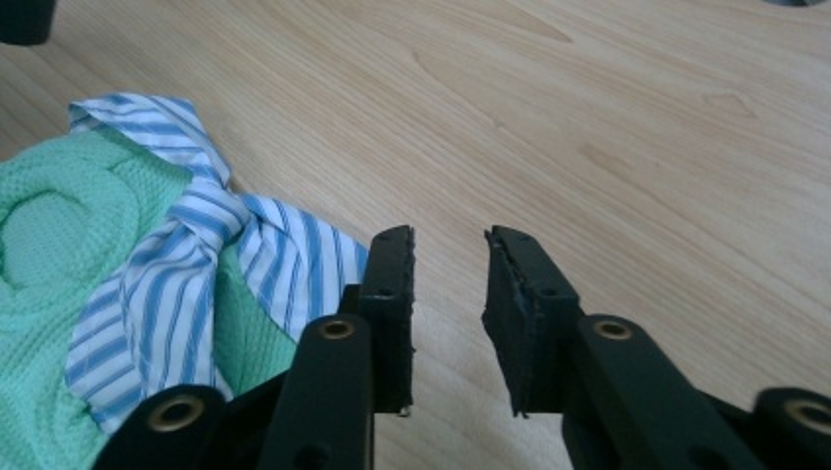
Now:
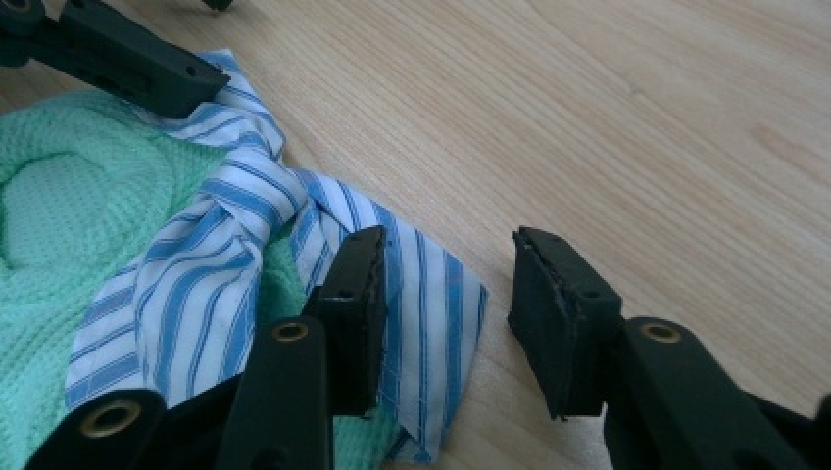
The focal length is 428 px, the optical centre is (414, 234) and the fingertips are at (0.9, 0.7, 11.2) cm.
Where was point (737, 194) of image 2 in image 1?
[570, 195]
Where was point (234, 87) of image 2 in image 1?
[191, 123]
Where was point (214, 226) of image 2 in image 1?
[180, 239]
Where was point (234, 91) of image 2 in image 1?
[191, 126]
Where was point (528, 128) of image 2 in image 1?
[417, 156]
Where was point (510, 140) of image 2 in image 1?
[404, 166]
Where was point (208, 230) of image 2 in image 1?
[176, 242]
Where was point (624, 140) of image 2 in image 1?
[489, 161]
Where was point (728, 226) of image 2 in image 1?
[563, 218]
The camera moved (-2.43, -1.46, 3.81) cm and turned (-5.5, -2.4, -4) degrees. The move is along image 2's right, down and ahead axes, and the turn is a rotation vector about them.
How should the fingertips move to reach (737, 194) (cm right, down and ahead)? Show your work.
Match in image 1: (570, 195)
Lens distortion: small
Without the rotation = (570, 195) rotated by (5.5, 2.4, 4) degrees = (597, 164)
Parallax in x = 597 - 737 = -140 px
Pixels from centre = 597 - 414 = 183 px
Depth = (focal length × move right - pixels from centre × move ahead) / parallax = (428 × (-2.43) - 183 × 3.81) / (-140) = (-1040.04 - 697.23) / (-140) = -1737.27 / (-140) = 12.4 cm
Right of the camera = (x - centre x) × depth / focal length = (737 - 414) × 12.4 / 428 = 9.4 cm
Down from the camera = (y - centre y) × depth / focal length = (194 - 234) × 12.4 / 428 = -1.2 cm
Offset = (right, down, depth) - fingertips = (9.4, -1.2, 12.4) - (0.9, 0.7, 11.2) = (8.5, -1.9, 1.2) cm
Between the fingers? no
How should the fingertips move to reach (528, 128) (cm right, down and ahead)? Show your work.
Match in image 1: (417, 156)
Lens distortion: small
Without the rotation = (417, 156) rotated by (5.5, 2.4, 4) degrees = (442, 114)
Parallax in x = 442 - 528 = -86 px
Pixels from centre = 442 - 414 = 28 px
Depth = (focal length × move right - pixels from centre × move ahead) / parallax = (428 × (-2.43) - 28 × 3.81) / (-86) = (-1040.04 - 106.68) / (-86) = -1146.72 / (-86) = 13.3 cm
Right of the camera = (x - centre x) × depth / focal length = (528 - 414) × 13.3 / 428 = 3.5 cm
Down from the camera = (y - centre y) × depth / focal length = (128 - 234) × 13.3 / 428 = -3.3 cm
Offset = (right, down, depth) - fingertips = (3.5, -3.3, 13.3) - (0.9, 0.7, 11.2) = (2.6, -4.0, 2.1) cm
Between the fingers? no
